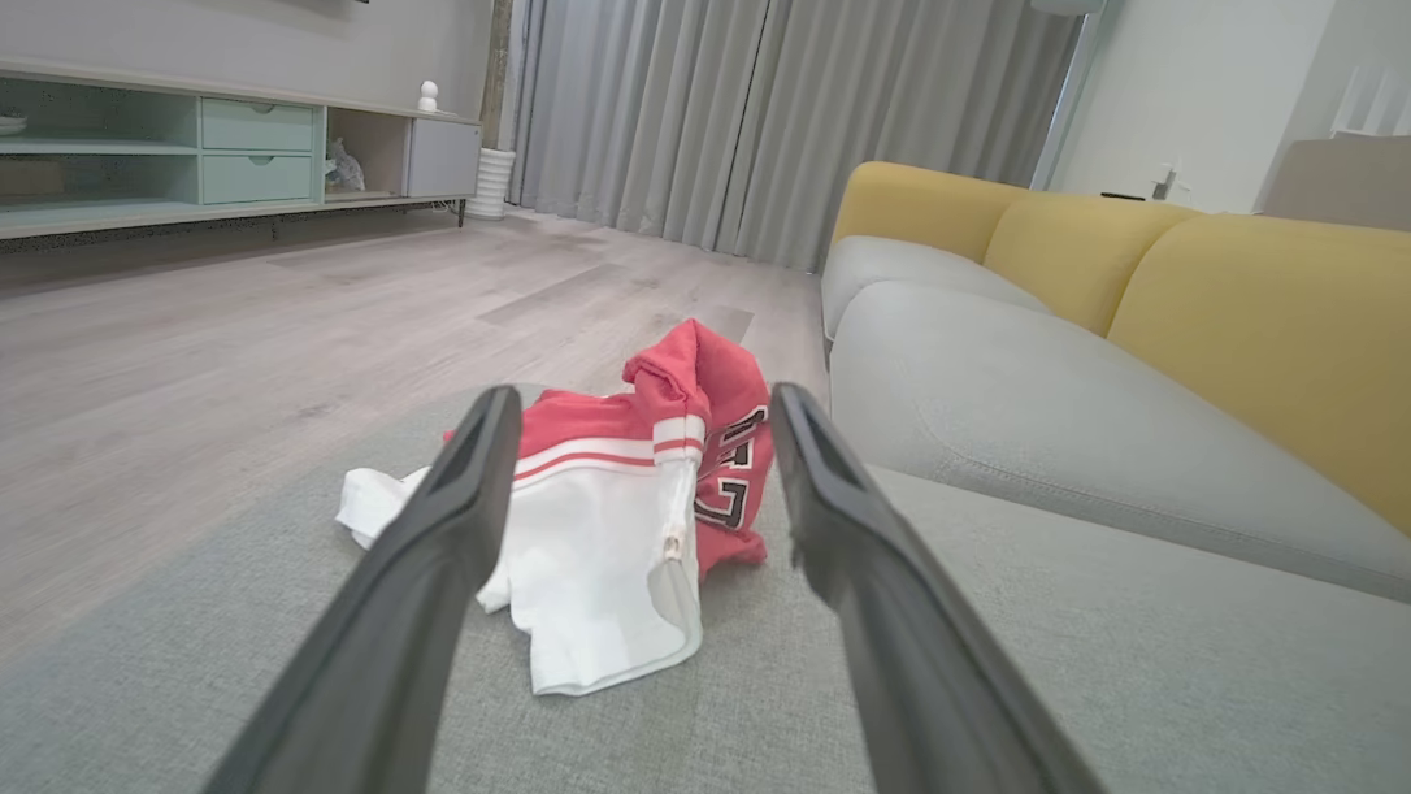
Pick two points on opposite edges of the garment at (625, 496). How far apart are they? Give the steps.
Actual size ≈ 12.9 cm
Edge pixels: (573, 394), (699, 642)
Apparent size = √((699 − 573)² + (642 − 394)²) = 278 px
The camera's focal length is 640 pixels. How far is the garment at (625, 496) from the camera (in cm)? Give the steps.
Depth = focal length × actual size ÷ apparent size = 640 × 12.9 ÷ 278 = 29.7 cm
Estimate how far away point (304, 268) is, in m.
1.932
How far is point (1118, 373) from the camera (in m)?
1.006
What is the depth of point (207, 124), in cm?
163.7
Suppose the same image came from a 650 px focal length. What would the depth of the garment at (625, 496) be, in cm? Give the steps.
Depth = focal length × actual size ÷ apparent size = 650 × 12.9 ÷ 278 = 30.2 cm
